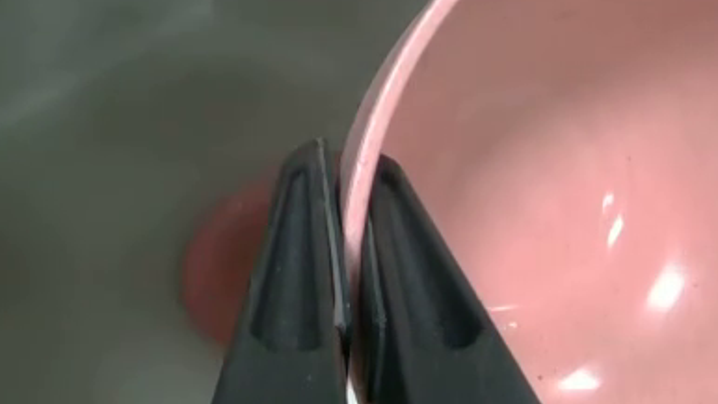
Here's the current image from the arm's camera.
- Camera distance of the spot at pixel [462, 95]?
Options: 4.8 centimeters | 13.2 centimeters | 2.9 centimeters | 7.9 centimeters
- 13.2 centimeters
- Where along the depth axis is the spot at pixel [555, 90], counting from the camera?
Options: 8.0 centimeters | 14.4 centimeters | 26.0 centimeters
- 14.4 centimeters
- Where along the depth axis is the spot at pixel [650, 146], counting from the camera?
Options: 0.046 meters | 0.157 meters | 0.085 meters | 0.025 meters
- 0.157 meters
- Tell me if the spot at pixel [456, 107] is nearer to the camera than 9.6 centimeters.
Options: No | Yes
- No
